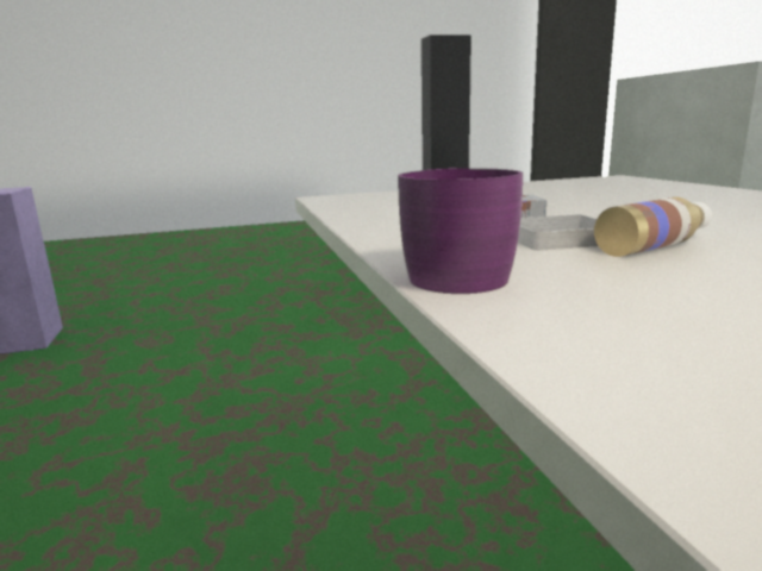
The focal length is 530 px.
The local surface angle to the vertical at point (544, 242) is 0 deg.
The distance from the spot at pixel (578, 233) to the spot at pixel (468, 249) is 212 millimeters.
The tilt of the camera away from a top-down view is 73 deg.
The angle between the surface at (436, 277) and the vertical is 11 deg.
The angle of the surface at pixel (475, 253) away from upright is 6 deg.
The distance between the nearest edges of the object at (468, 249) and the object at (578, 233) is 90 millimeters.
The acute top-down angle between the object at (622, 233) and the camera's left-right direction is 31 deg.
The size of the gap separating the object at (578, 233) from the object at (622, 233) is 5 millimeters.
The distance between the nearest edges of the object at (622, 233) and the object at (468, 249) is 123 millimeters.
